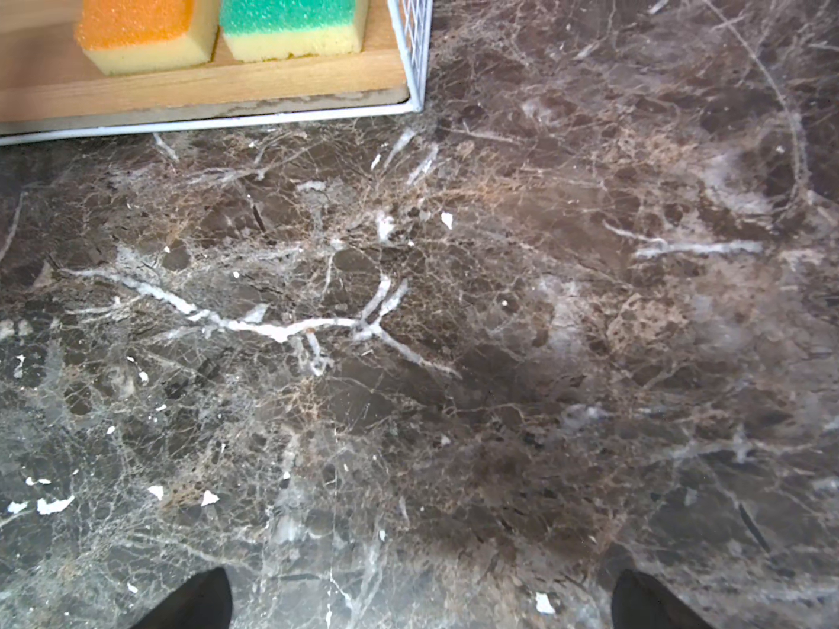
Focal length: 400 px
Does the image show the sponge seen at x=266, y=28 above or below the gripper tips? Above.
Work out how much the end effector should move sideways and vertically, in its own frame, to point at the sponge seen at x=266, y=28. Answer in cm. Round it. 7 cm to the left, then 14 cm up.
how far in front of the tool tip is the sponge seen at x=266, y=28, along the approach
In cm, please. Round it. 18 cm.
